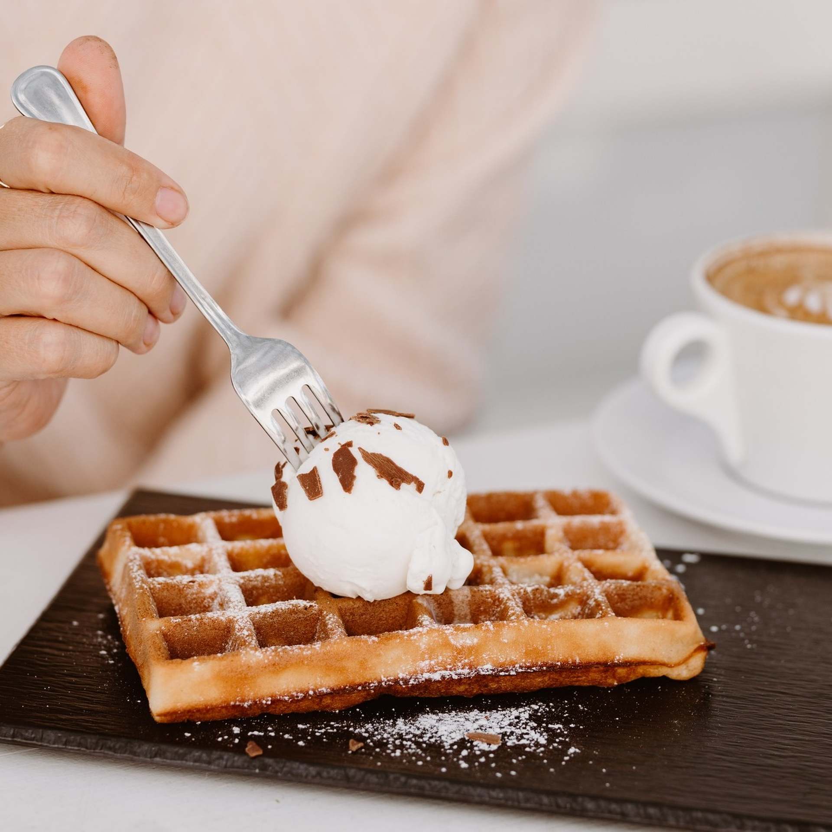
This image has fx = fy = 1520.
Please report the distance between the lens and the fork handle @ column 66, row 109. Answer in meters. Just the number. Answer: 0.448
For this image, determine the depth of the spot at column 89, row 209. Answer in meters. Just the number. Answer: 0.451
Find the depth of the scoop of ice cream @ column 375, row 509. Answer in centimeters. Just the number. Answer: 44.5
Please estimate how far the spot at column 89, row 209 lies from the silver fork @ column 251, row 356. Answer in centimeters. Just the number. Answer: 6.6
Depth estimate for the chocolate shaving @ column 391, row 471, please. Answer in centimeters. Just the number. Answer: 44.7
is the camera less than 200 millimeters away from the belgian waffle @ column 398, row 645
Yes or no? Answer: no
